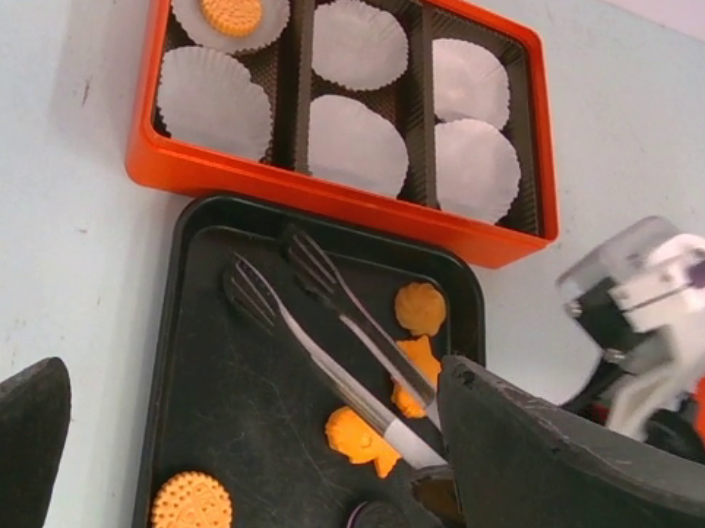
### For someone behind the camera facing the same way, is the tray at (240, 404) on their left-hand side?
Yes.

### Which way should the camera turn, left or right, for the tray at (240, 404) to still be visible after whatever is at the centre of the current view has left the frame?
Left.

